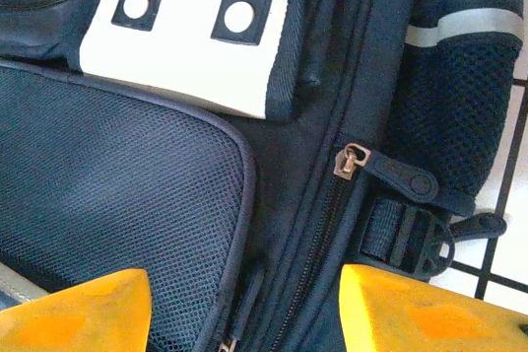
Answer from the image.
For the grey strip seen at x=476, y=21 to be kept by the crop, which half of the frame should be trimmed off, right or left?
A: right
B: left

B

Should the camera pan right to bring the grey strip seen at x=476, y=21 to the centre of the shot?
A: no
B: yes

B

